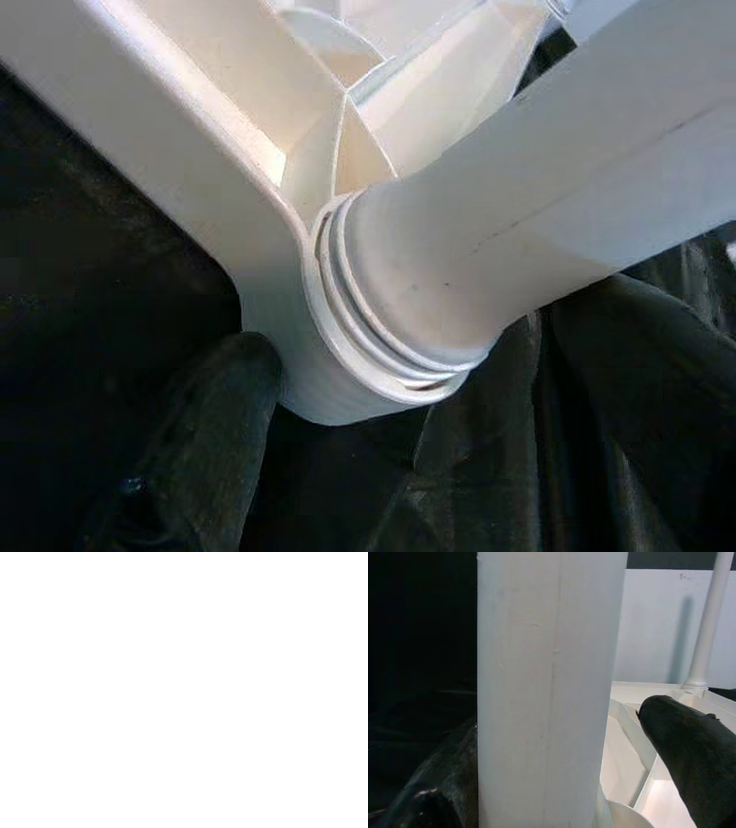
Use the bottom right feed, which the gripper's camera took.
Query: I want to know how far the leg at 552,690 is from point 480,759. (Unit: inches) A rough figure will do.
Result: 1 inch
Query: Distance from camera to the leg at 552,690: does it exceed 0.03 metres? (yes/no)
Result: Yes
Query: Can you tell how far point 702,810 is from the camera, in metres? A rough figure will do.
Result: 0.06 metres
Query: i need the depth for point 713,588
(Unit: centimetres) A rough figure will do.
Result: 46 centimetres
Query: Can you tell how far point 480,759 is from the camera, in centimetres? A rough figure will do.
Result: 6 centimetres
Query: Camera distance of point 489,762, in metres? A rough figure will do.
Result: 0.06 metres
